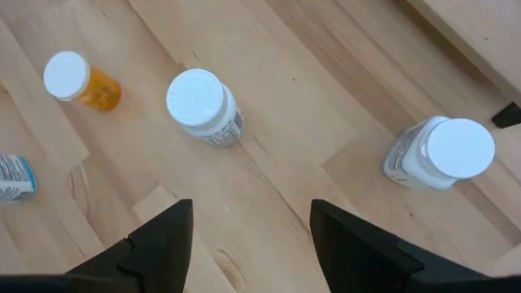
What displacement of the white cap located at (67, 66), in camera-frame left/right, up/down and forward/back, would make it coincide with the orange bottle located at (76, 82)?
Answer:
right: 0.009m, then down: 0.015m, then back: 0.003m
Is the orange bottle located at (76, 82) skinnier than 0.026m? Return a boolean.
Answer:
false
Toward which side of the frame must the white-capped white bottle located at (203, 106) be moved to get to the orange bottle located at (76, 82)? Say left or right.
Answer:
left
